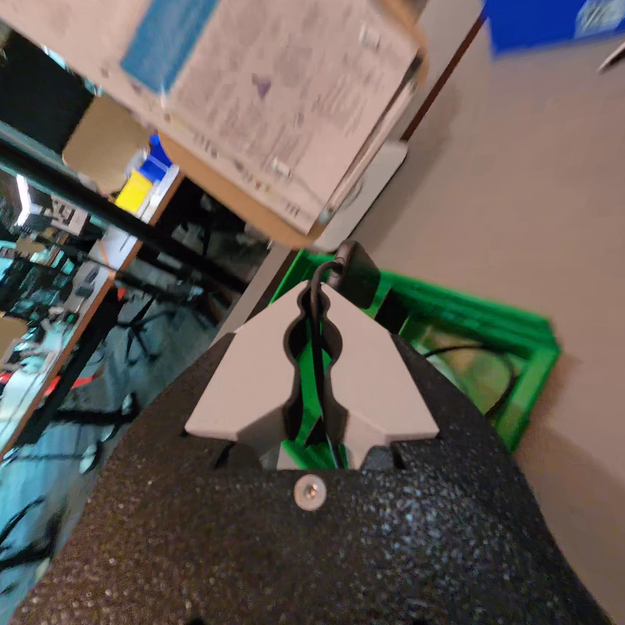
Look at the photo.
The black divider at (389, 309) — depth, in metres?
0.31 metres from the camera.
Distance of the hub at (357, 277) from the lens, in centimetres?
About 18 centimetres.
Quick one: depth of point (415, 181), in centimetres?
The depth is 43 centimetres.
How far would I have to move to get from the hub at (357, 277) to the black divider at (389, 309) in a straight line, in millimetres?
About 144 millimetres.
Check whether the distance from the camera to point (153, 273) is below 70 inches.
no
